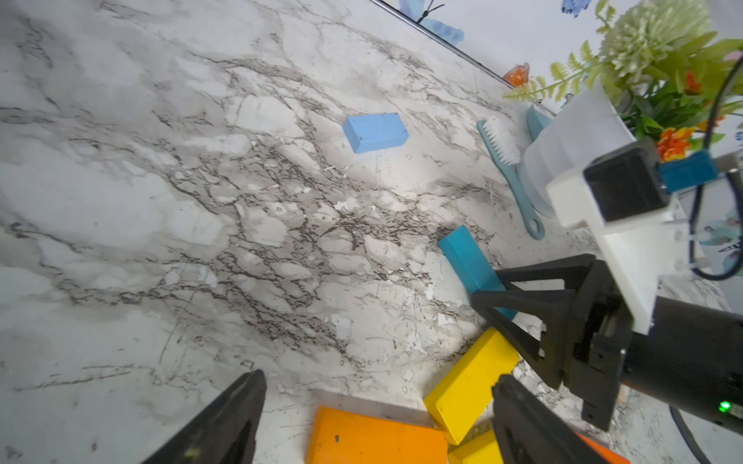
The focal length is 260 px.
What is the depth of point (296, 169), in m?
0.212
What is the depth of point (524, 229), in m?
0.309
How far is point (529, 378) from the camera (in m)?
0.234
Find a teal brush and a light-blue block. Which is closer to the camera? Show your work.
Teal brush: pixel (499, 142), depth ≈ 33.3 cm
Light-blue block: pixel (372, 131), depth ≈ 24.3 cm
Comparison: 24.3 < 33.3
Closer to the camera: light-blue block
